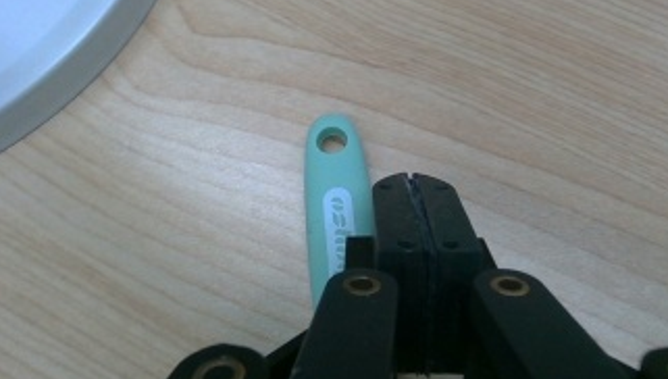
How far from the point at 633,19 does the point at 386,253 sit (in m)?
0.115

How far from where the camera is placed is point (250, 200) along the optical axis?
0.404 ft

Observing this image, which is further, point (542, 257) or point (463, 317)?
point (542, 257)

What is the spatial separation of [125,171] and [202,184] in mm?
23

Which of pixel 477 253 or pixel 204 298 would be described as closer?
pixel 477 253

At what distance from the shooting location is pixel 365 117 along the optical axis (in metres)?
0.127

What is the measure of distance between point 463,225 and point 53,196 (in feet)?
0.369

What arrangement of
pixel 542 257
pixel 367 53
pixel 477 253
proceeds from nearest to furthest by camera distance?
pixel 477 253, pixel 542 257, pixel 367 53

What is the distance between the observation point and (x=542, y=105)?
0.122 metres

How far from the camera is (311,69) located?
13.5 centimetres

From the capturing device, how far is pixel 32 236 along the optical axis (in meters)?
0.127

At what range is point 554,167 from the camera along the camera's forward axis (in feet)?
0.380

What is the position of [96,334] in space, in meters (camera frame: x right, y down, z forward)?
(-0.058, 0.036, 0.116)

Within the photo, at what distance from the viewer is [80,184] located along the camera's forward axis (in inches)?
5.16

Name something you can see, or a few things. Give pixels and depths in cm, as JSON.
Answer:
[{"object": "mint-green plastic handle", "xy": [334, 200], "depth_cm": 9.6}]

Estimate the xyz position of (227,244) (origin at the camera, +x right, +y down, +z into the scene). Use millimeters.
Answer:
(-27, 14, 120)

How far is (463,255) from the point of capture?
73 mm
